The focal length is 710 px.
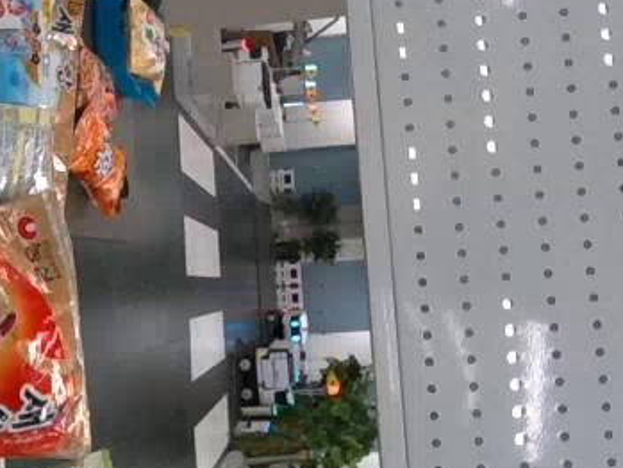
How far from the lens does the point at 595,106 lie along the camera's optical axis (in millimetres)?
439

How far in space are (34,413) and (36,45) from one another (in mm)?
221

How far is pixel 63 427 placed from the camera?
1.352 ft

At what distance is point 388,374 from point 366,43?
0.203 meters

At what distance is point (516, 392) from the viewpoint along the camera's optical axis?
0.430 m

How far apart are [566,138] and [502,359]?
0.138 meters

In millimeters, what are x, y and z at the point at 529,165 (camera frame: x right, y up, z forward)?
(129, 42, 436)

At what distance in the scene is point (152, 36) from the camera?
1633 mm

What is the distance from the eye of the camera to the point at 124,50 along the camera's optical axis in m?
1.552

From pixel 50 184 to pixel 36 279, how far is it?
0.069 m

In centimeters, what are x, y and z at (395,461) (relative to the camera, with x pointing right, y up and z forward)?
(4.8, -13.4, 42.8)

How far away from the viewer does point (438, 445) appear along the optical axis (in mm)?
428

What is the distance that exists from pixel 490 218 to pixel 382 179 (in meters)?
0.067

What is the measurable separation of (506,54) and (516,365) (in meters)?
0.187

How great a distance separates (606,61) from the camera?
1.446ft

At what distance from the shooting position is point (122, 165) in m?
1.494

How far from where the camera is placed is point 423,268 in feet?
1.421

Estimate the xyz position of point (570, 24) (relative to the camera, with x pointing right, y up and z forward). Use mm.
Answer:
(156, 129, 441)
